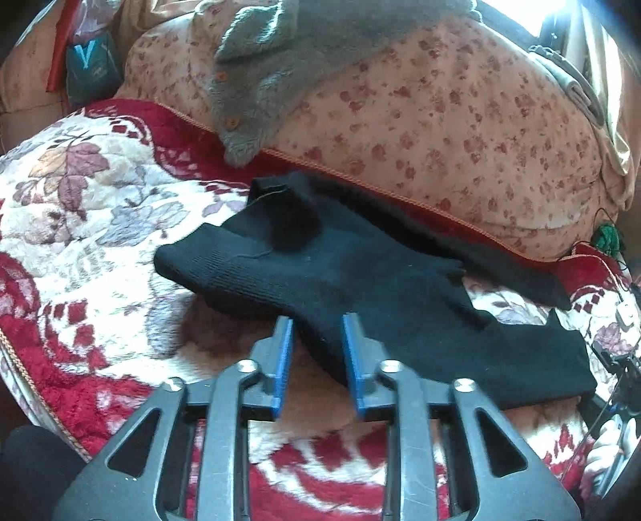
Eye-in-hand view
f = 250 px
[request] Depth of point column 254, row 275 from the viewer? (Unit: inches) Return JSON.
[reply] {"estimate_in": 5.4}
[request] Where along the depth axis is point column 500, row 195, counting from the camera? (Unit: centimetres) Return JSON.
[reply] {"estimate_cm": 39.3}
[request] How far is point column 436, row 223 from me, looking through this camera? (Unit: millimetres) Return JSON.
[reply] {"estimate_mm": 410}
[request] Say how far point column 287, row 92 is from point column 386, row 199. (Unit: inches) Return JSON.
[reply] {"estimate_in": 10.2}
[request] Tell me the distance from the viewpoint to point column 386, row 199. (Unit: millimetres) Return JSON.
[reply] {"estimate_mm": 411}
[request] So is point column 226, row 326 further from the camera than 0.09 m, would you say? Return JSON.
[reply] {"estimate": true}
